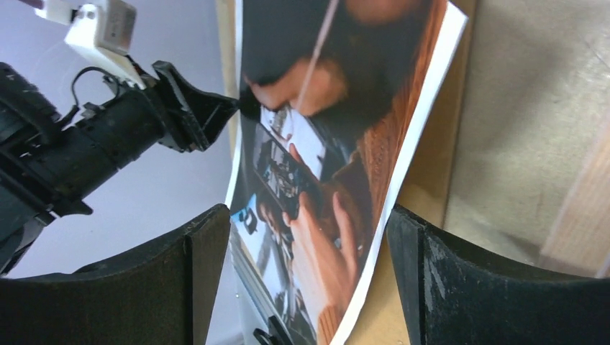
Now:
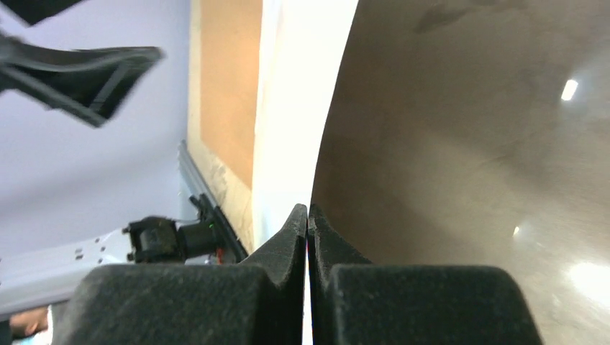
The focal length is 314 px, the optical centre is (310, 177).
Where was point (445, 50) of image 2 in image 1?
out of view
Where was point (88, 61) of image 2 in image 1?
moved
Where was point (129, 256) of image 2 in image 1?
out of view
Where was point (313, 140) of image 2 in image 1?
out of view
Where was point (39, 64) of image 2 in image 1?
moved
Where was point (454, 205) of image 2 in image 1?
out of view
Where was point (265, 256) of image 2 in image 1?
on the gripper
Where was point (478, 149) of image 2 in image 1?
out of view
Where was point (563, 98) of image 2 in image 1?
out of view
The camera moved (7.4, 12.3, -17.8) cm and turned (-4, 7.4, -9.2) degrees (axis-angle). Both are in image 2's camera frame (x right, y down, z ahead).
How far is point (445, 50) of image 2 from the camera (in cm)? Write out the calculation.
Same point in image 1: out of view, so can't triangulate
Depth by eye ≈ 18.7 cm
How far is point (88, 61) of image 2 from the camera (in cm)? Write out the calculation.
Same point in image 1: it moved, so can't triangulate
Depth by eye ≈ 22.2 cm
